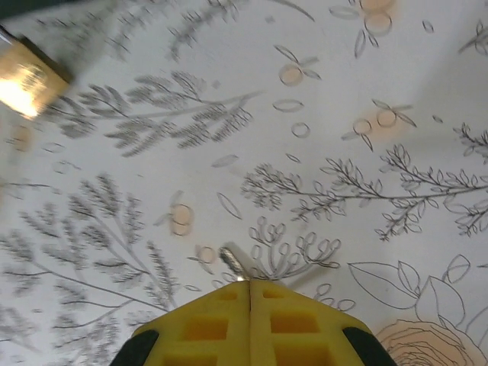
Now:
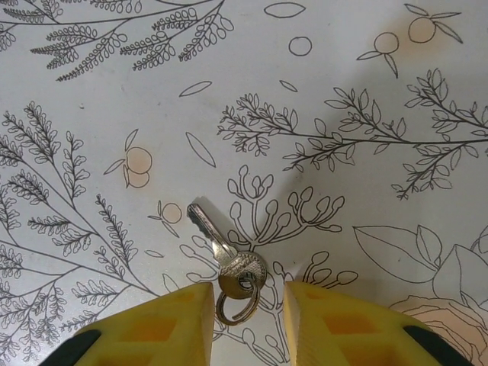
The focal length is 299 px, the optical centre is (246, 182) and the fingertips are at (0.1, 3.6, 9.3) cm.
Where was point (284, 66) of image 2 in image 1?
[289, 144]
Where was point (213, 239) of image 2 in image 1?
[239, 274]
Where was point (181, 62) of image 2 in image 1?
[214, 142]
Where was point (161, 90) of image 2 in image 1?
[199, 162]
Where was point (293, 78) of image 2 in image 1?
[296, 153]
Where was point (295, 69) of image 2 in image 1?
[297, 145]
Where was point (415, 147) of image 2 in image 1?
[390, 201]
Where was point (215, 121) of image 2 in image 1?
[239, 184]
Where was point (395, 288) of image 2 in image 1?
[385, 313]
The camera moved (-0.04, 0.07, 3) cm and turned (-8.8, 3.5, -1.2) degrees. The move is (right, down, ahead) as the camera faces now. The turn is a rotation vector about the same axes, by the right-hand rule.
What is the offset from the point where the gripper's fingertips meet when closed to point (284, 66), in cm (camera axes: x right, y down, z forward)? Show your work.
In image 1: (289, 144)
Lens distortion: small
Without the rotation = (289, 144) rotated by (8.8, -3.5, 1.2) degrees = (273, 97)
Disparity in y = 97 - 66 = 31 px
Pixels from centre = 97 - 182 = -85 px
Depth = (focal length · move down - pixels from centre · move ahead) / disparity = (299 · 0.07 - (-85) · 3) / 31 = (20.93 - (-255)) / 31 = 275.93 / 31 = 8.9 cm
Right of the camera = (x - centre x) · depth / focal length = (284 - 246) · 8.9 / 299 = 1.1 cm
Down from the camera = (y - centre y) · depth / focal length = (66 - 182) · 8.9 / 299 = -3.5 cm
From the fingertips = (right, down, depth) - fingertips = (1.1, -3.5, 8.9) - (0.1, 3.6, 9.3) = (1.0, -7.1, -0.4) cm
Is that point where the fingertips would close? no
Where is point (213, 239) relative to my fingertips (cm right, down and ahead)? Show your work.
In image 1: (239, 274)
Lens distortion: small, but there's too little parallax to triangulate reliably
Depth by eye ≈ 9.5 cm
Right of the camera = (x - centre x) · depth / focal length = (213 - 246) · 9.5 / 299 = -1.0 cm
Down from the camera = (y - centre y) · depth / focal length = (239 - 182) · 9.5 / 299 = 1.8 cm
From the fingertips = (right, down, depth) - fingertips = (-1.0, 1.8, 9.5) - (0.1, 3.6, 9.3) = (-1.1, -1.8, 0.2) cm
Is that point where the fingertips would close? maybe
